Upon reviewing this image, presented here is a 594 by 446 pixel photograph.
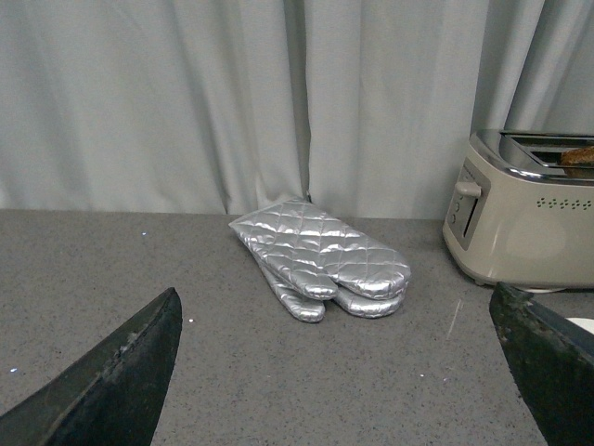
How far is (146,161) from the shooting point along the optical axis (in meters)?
0.639

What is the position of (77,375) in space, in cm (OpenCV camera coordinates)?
(-4.0, 2.7, 6.7)

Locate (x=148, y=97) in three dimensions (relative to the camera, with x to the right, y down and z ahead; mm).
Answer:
(-230, -204, 574)

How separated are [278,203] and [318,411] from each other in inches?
14.55

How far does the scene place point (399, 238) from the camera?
636 mm

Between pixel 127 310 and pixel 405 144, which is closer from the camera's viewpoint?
pixel 127 310

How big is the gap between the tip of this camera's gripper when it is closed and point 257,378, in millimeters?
332

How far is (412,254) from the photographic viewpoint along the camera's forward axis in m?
0.600

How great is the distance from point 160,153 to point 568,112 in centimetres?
68.4

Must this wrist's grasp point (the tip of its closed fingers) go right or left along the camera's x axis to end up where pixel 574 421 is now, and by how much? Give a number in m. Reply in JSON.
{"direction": "right", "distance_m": 0.045}

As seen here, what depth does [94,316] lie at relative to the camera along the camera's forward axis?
46.8 cm

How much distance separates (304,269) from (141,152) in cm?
35.8

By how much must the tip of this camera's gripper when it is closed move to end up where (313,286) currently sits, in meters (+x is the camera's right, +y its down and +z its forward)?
(0.010, 0.053, 0.356)

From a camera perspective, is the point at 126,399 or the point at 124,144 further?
the point at 124,144

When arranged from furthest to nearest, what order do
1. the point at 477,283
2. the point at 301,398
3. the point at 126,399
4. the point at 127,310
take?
1. the point at 477,283
2. the point at 127,310
3. the point at 301,398
4. the point at 126,399

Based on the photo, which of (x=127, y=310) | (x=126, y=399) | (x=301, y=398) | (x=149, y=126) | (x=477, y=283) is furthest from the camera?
(x=149, y=126)

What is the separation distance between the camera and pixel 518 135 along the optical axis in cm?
55.3

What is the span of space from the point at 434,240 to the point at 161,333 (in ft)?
2.008

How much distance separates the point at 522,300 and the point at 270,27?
20.49 inches

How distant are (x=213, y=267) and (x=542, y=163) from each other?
18.11 inches

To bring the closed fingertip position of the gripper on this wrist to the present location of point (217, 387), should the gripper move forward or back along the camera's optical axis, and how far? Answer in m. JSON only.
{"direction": "forward", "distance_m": 0.285}

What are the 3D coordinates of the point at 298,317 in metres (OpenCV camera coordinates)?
(0.002, 0.112, 0.469)

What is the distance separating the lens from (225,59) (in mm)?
556

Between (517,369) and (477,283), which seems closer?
(517,369)

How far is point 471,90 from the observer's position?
1.800ft

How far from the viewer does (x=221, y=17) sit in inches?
20.51

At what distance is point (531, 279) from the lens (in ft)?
1.661
